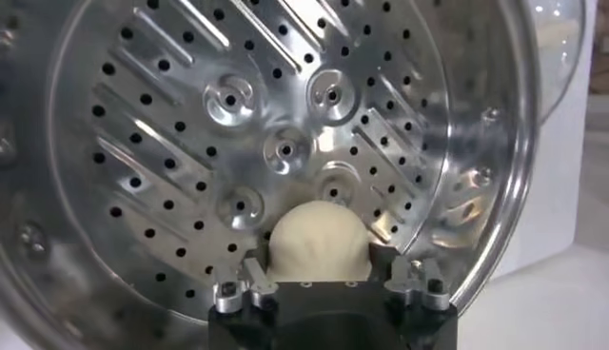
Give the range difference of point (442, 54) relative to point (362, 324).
approximately 0.108 meters
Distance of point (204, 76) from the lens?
approximately 0.195 meters
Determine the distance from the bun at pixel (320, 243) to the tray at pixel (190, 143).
approximately 0.109 meters
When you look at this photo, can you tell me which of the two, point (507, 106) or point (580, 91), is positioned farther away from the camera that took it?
point (580, 91)
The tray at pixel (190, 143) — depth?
approximately 0.202 meters
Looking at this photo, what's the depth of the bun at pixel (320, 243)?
approximately 0.217 meters
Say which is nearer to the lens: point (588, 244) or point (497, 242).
point (497, 242)
